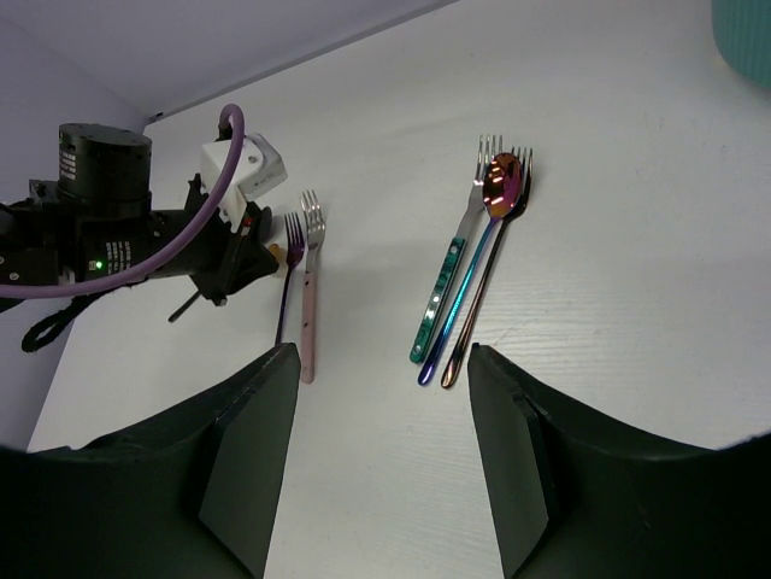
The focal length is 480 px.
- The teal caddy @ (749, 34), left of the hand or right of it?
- The teal caddy @ (749, 34)? right.
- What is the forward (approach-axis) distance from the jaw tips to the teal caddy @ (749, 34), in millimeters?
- 232 mm in the pointing direction.
